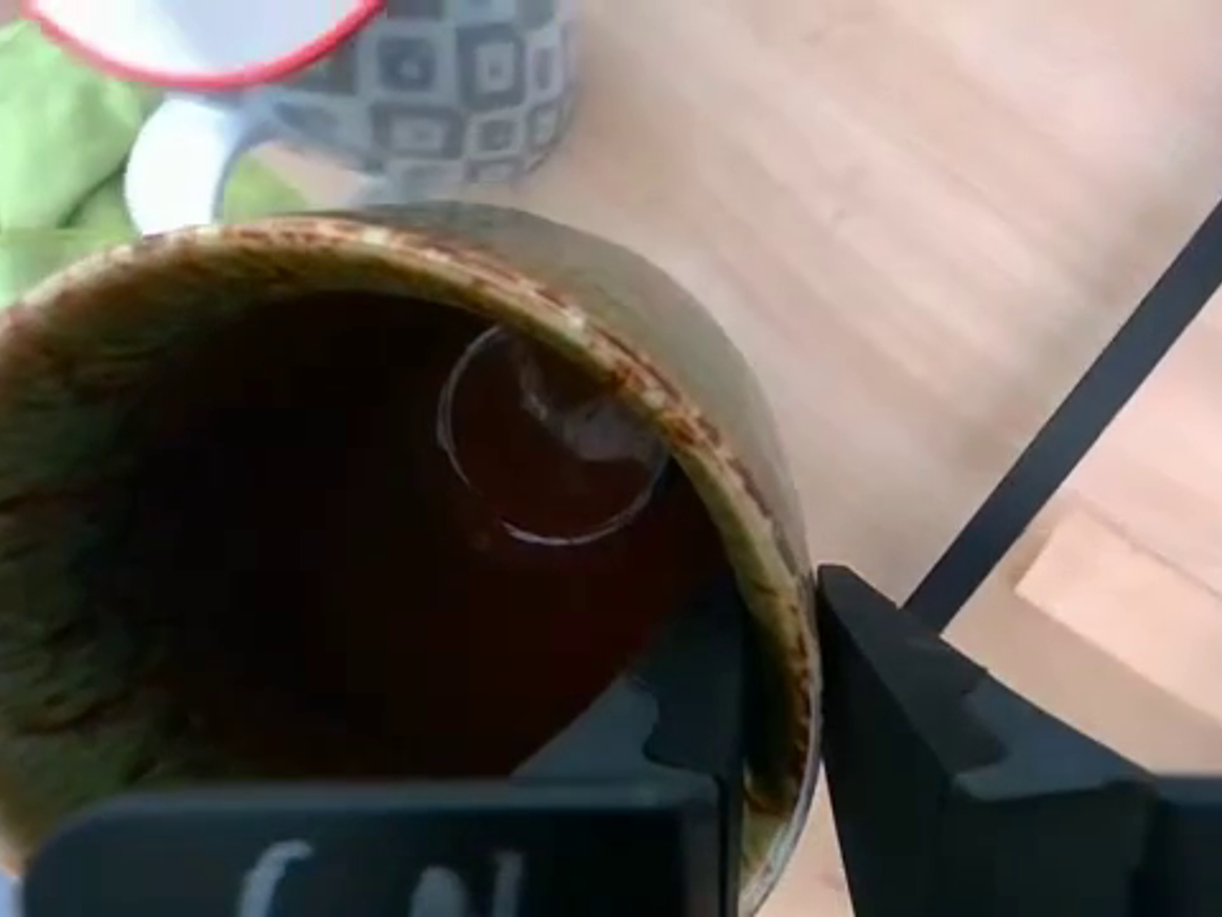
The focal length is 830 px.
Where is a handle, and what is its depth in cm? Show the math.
Position in the image: (199, 131)
Edges: (138, 140), (221, 189)
Apparent size = sqrt((221 - 138)**2 + (189 - 140)**2) = 96 px
Actual size ~ 1.6 cm
Distance = focal length * actual size / apparent size = 830 * 1.6 / 96 = 13.8 cm
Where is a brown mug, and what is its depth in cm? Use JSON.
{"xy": [222, 587], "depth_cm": 12.9}
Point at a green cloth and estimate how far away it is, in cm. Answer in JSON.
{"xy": [14, 192], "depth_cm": 37.3}
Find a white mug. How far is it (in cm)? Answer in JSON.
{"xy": [416, 87], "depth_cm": 14.7}
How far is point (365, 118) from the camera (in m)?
0.147
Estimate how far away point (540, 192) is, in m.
0.227
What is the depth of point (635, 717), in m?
0.066
